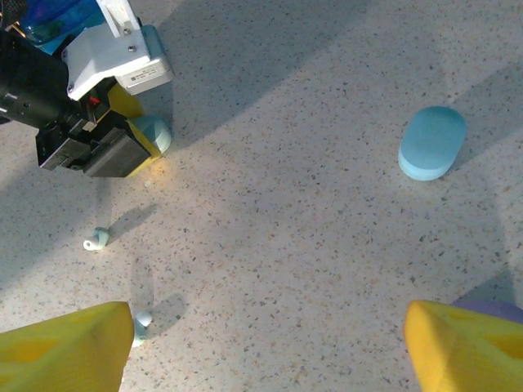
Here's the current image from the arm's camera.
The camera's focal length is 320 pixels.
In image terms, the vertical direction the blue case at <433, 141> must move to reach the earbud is down.
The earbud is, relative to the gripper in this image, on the left.
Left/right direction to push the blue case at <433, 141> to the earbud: left.
